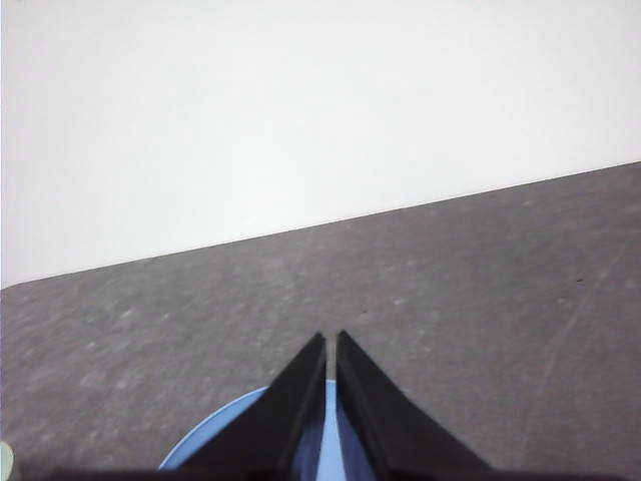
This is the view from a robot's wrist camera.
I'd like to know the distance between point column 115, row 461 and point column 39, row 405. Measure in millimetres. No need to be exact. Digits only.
177
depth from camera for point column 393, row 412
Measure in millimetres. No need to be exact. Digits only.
81
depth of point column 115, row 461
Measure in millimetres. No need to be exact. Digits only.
409
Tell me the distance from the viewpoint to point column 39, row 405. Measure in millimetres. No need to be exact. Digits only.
518
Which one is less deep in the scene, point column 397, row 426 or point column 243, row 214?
point column 397, row 426
